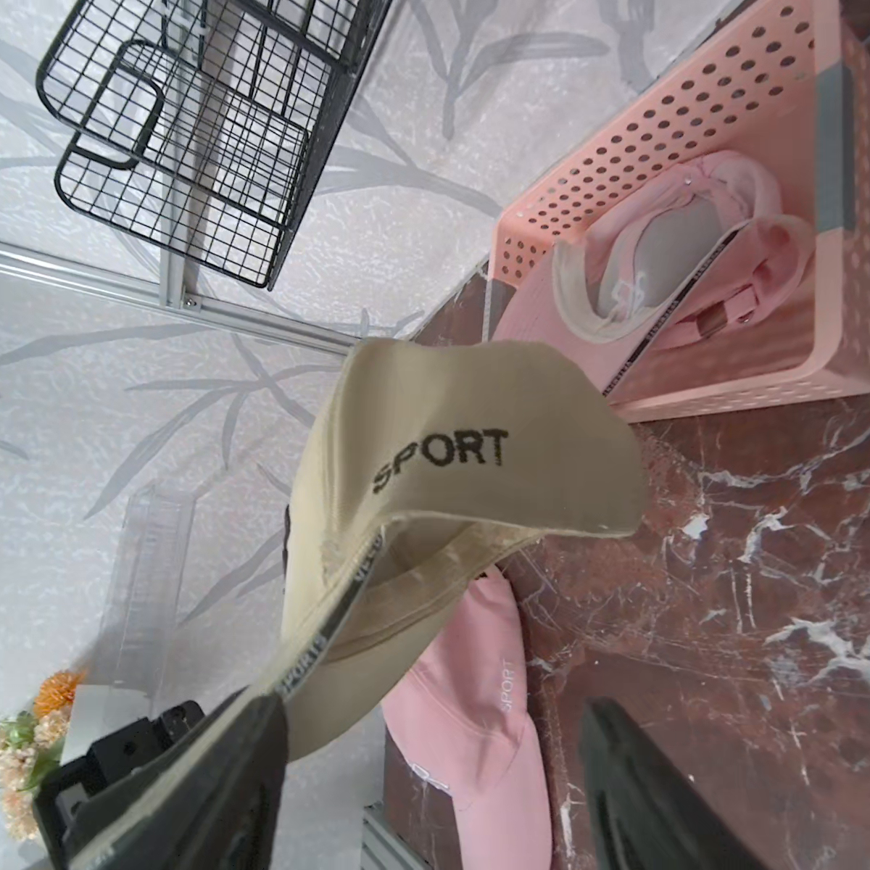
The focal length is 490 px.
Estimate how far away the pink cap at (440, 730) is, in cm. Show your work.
Actual size ≈ 13.4 cm
Edges: (392, 738), (529, 716)
Size in pixels = √((529 − 392)² + (738 − 716)²) = 139 px
Distance from the camera = focal length × actual size / size in pixels = 490 × 13.4 / 139 = 47.2 cm
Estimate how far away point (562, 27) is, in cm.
43.6
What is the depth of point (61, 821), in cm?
20.0
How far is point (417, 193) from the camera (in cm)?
61.2
